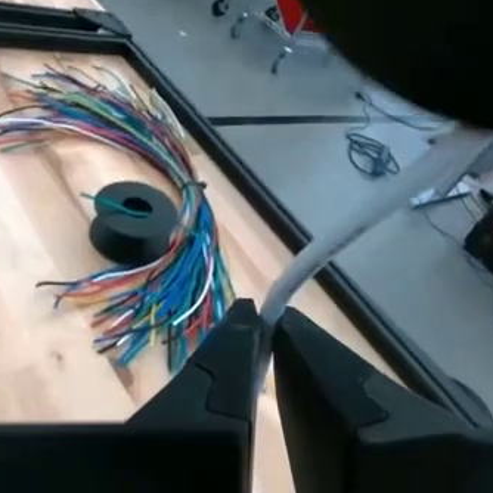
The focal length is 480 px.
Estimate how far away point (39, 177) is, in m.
0.415
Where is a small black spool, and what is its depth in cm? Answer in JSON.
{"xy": [132, 236], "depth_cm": 36.1}
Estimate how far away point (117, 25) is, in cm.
64.4
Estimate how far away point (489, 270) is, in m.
2.246
